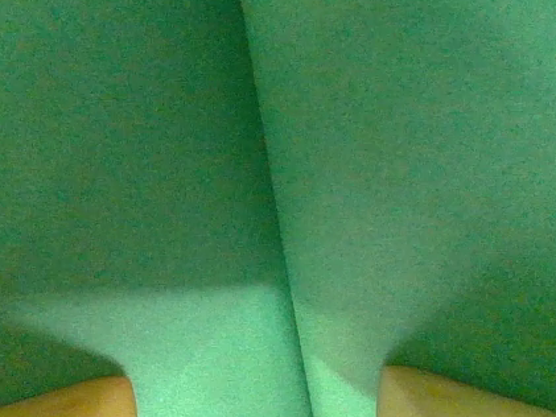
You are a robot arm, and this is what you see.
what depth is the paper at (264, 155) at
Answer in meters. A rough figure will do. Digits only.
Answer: 0.09
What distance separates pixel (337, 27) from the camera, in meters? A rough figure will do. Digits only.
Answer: 0.08
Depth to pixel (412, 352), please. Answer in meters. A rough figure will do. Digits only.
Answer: 0.09
